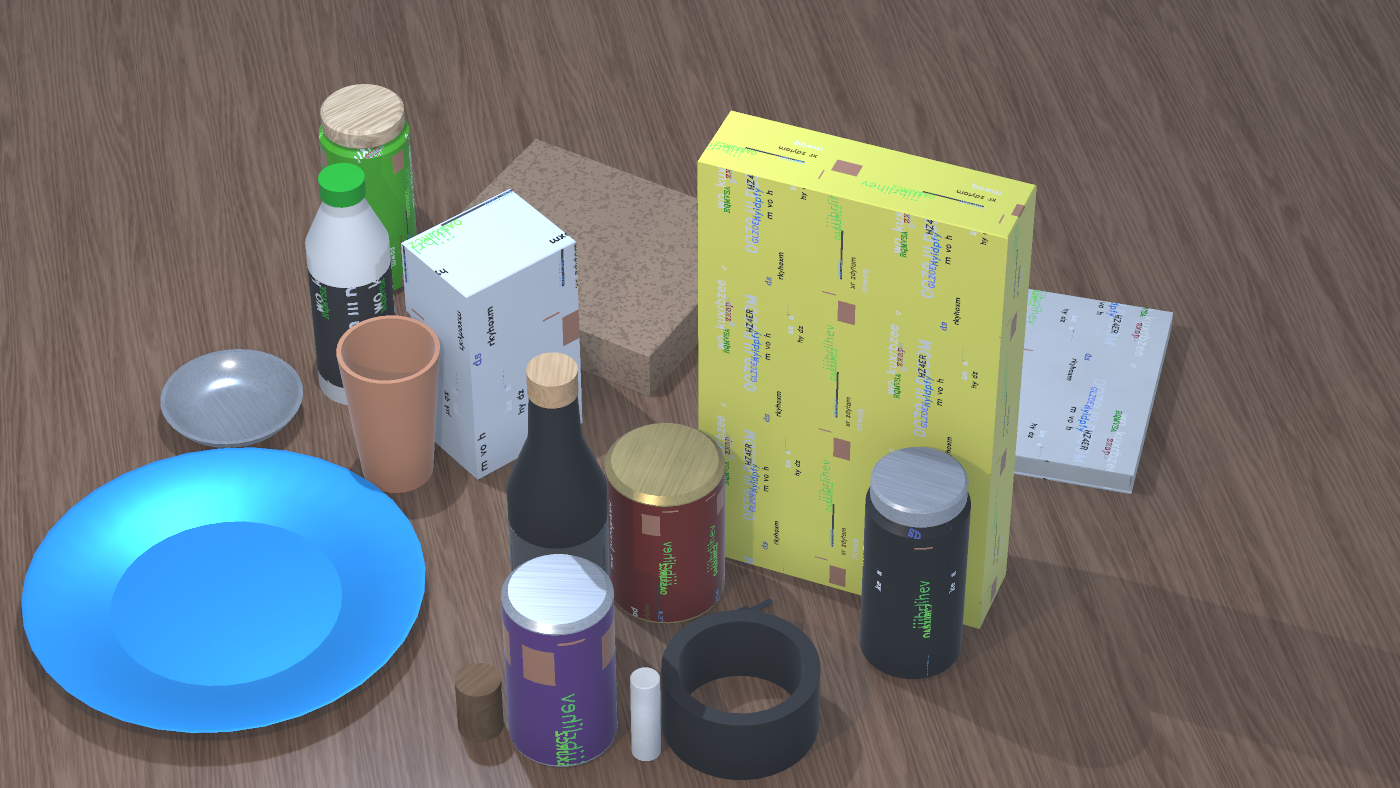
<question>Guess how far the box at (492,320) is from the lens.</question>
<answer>2.21 meters</answer>
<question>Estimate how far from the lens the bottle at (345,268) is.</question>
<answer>2.26 meters</answer>
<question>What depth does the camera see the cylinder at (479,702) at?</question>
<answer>2.09 meters</answer>
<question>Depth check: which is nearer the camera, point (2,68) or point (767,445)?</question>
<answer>point (767,445)</answer>
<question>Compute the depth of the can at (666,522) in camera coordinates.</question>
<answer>2.13 meters</answer>
